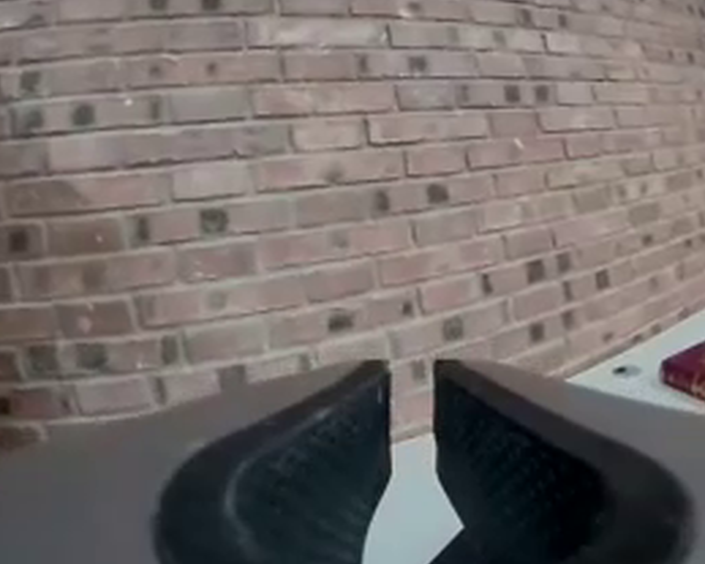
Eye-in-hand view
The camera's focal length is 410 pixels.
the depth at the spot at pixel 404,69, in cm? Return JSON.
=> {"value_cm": 63.3}
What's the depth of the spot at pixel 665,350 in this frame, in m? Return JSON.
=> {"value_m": 0.752}
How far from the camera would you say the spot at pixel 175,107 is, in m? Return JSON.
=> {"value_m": 0.559}
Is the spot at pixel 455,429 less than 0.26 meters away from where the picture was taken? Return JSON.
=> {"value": true}
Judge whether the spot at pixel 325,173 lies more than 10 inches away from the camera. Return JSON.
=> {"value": true}
